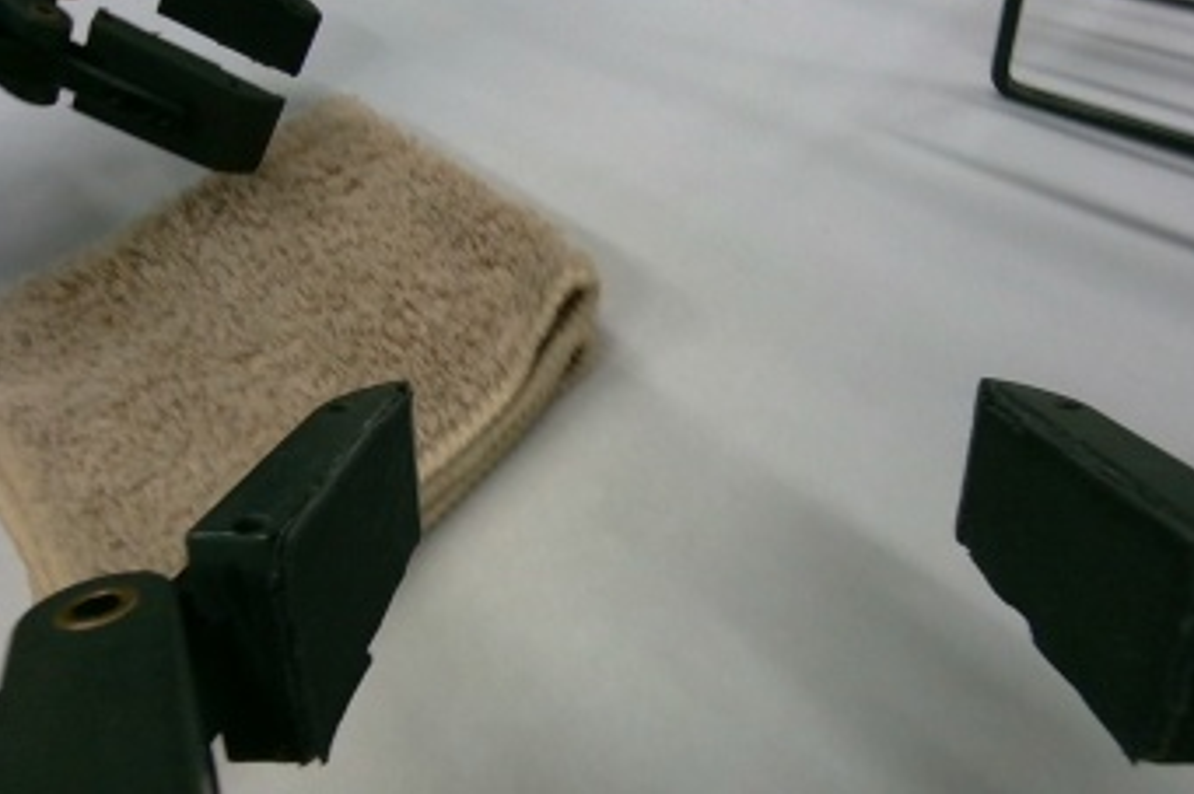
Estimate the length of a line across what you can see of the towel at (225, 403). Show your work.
Real size ≈ 13.3 cm
Opposite edges: (11, 534), (541, 213)
Apparent size = √((541 − 11)² + (534 − 213)²) = 620 px
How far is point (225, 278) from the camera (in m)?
0.188
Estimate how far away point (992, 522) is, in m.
0.091
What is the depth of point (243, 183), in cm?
20.6
